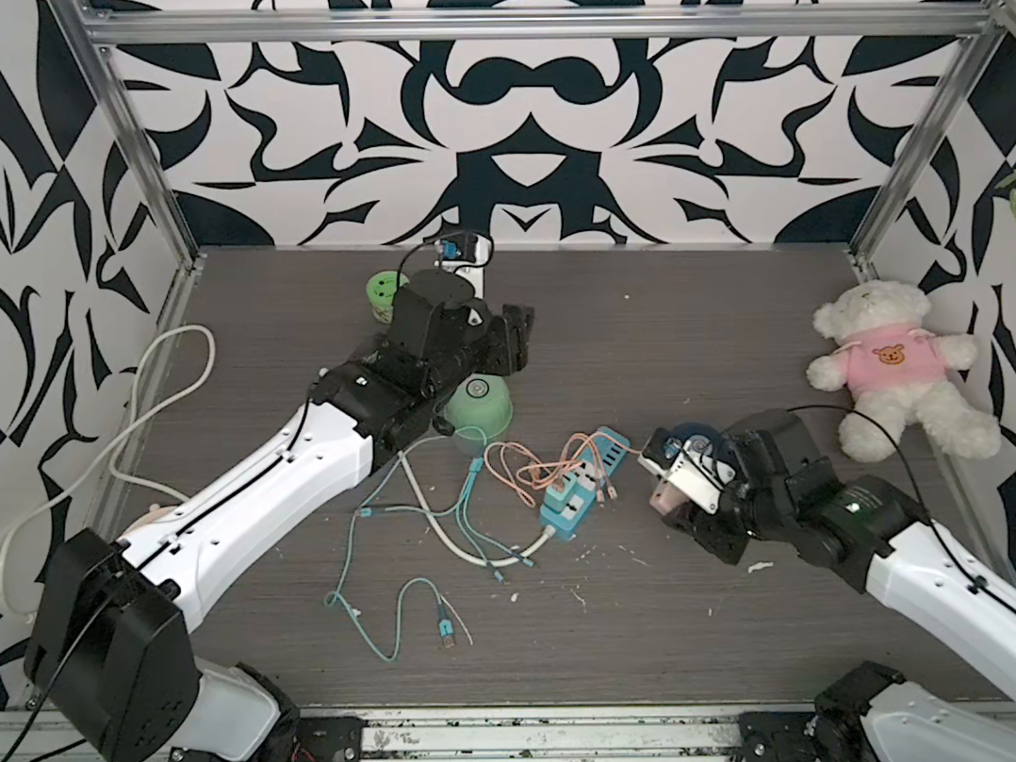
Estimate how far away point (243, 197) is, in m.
1.177
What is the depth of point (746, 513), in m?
0.677
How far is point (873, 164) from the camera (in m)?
1.145
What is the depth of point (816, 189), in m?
1.187
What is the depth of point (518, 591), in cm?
86.4
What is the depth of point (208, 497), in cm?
47.7
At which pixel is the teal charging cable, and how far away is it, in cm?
(441, 472), 94.7 cm
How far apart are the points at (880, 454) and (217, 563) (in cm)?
81.5
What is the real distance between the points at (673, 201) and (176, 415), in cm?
84.5
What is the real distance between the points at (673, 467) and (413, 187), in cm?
66.0
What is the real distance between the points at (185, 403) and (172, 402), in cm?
1.9
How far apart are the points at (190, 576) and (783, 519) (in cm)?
46.4
